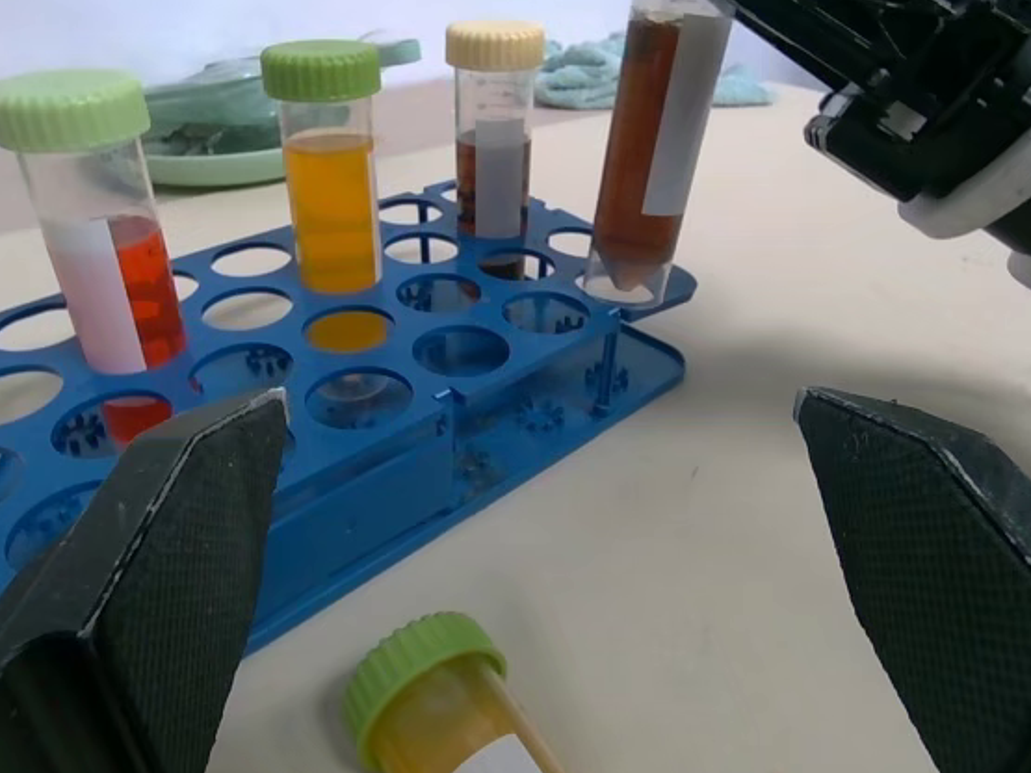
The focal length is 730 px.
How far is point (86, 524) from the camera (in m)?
0.063
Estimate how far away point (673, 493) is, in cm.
22.0
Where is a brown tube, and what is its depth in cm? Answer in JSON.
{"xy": [652, 132], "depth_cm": 20.8}
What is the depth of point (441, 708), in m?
0.138
